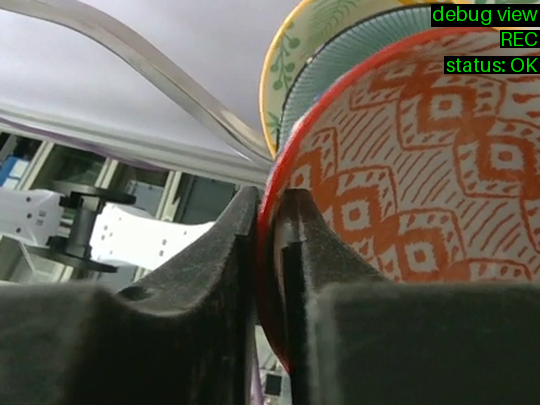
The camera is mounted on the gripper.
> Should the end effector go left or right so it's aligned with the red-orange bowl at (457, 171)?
right
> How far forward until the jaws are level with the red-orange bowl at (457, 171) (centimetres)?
1.7 centimeters
